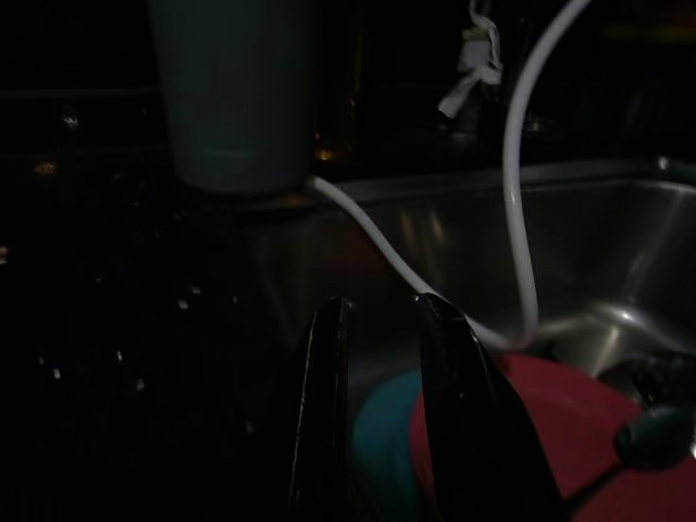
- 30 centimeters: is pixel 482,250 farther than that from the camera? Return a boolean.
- true
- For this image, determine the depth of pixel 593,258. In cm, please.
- 52.1 centimeters
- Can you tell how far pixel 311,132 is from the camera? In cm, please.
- 33.8 centimeters
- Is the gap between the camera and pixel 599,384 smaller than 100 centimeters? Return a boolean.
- true
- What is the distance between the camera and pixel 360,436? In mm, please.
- 331 millimeters
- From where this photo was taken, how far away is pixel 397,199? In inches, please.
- 16.0 inches
